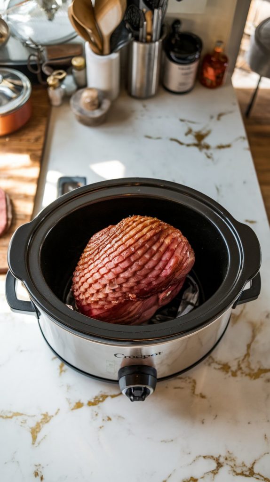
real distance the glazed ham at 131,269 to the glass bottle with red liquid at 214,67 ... 0.7 m.
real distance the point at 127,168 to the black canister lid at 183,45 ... 0.3 m.
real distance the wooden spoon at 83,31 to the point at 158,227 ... 0.6 m.
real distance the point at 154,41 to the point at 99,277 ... 0.7 m.
